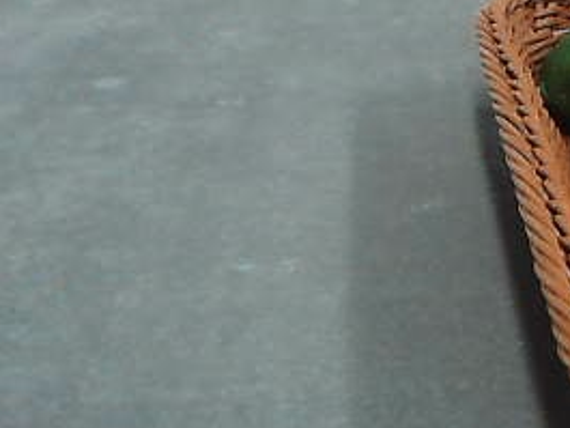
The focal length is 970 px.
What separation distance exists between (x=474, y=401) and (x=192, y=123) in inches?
9.54

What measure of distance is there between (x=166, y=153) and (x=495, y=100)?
17.6 centimetres

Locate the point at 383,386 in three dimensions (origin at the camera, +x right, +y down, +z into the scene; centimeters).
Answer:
(3.1, 5.5, 31.0)

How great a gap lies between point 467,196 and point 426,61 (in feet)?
0.497

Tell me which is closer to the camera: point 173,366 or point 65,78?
point 173,366

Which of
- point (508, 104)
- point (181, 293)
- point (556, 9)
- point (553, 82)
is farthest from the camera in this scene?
point (556, 9)

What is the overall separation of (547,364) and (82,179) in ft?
0.769

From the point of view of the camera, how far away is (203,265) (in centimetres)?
38.1

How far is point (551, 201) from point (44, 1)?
49.3cm

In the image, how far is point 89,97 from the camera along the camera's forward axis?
1.740 ft

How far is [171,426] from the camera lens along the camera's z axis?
0.306 metres

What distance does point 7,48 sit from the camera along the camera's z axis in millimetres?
612

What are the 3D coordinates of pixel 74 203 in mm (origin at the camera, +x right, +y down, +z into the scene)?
(-88, -4, 434)

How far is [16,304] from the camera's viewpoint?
37.3 cm

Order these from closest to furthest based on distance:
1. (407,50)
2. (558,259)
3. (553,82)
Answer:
1. (558,259)
2. (553,82)
3. (407,50)

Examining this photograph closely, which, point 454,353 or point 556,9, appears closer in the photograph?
point 454,353

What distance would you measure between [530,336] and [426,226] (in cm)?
8.0

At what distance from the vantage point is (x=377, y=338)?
33.1 cm

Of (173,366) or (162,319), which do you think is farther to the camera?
(162,319)

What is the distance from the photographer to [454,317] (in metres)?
0.336

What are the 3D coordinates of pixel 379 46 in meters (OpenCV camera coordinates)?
(0.054, -0.097, 0.561)

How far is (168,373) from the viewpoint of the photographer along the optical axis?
32.8 centimetres

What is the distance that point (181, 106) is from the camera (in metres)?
0.511
